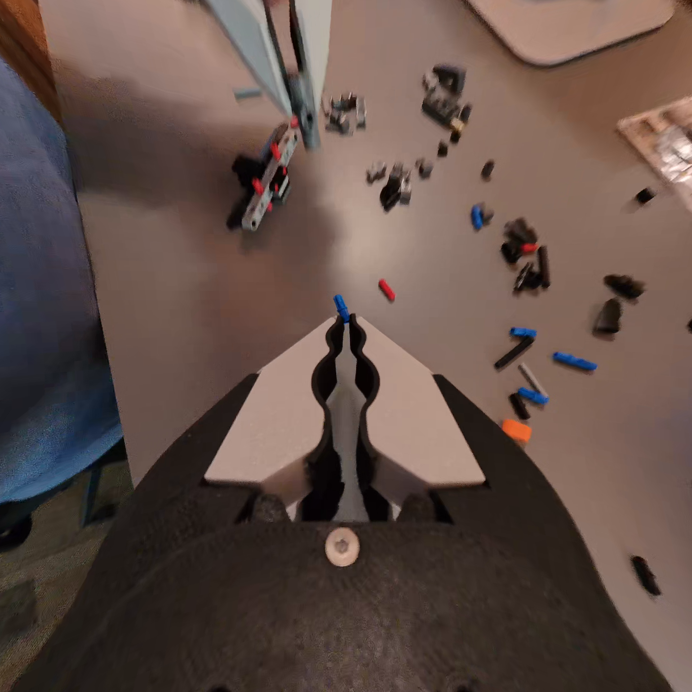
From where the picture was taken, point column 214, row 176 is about 23.0 centimetres away.
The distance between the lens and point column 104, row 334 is 19.4 centimetres.
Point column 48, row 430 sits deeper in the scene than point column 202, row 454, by 13.8 centimetres.
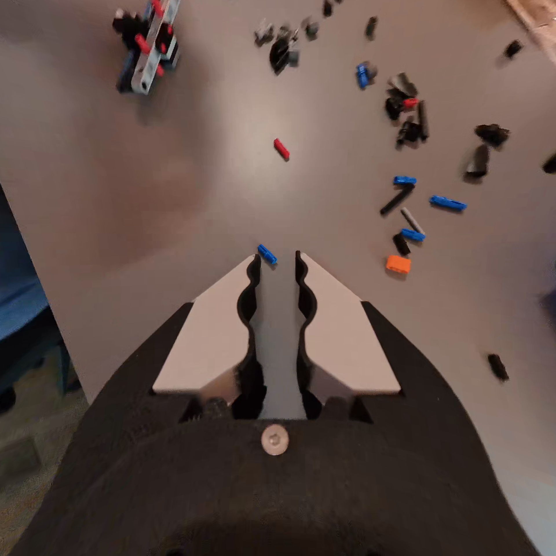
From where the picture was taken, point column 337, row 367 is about 6.9 centimetres away.
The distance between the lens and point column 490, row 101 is 18.5 centimetres.
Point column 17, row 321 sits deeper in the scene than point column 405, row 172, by 6.4 centimetres.
